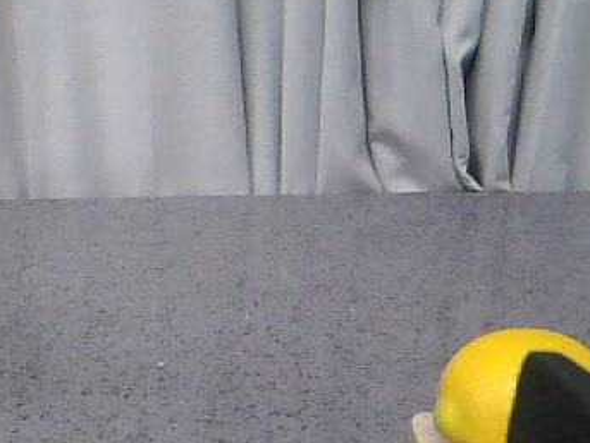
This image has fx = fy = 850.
What's the distance between pixel (x=214, y=57) and pixel (x=508, y=404), in centimetres?
41.0 centimetres
What's the distance between pixel (x=513, y=74) and pixel (x=191, y=170), in centimetres?
28.6 centimetres
What's the distance between pixel (x=341, y=175) and pixel (x=272, y=284), in centimetres?
17.5 centimetres
What's the camera's distance to pixel (x=191, y=170), in centimetres?
74.0 centimetres
